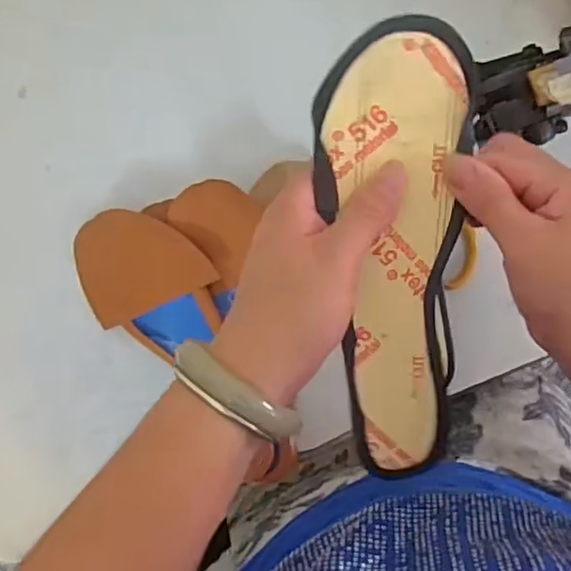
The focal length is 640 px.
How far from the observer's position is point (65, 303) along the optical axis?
0.567 m

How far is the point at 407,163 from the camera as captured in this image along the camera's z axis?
31.2 cm

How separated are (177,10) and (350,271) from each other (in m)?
0.376

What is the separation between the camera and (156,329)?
1.812 ft

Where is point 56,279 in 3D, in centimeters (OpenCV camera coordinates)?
(-18.8, -0.5, 56.8)

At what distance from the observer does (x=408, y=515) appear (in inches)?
13.30

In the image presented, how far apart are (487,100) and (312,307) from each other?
20.2 centimetres

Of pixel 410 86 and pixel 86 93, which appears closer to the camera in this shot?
pixel 410 86

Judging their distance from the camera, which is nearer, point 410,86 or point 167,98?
point 410,86

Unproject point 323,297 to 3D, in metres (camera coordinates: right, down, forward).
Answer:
(0.018, 0.005, 0.295)

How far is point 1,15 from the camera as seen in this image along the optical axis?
1.885 ft

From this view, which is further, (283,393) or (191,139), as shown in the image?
(191,139)

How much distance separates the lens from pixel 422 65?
300mm

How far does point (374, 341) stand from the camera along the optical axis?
337 mm

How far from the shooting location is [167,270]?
0.550m

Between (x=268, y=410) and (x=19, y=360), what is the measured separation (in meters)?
0.337

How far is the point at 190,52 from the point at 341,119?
1.026 feet

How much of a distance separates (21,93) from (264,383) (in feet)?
1.324

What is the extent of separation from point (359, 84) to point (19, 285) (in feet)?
1.255

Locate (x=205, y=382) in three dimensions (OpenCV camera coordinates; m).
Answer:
(-0.036, 0.044, 0.300)

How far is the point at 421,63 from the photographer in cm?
30.0
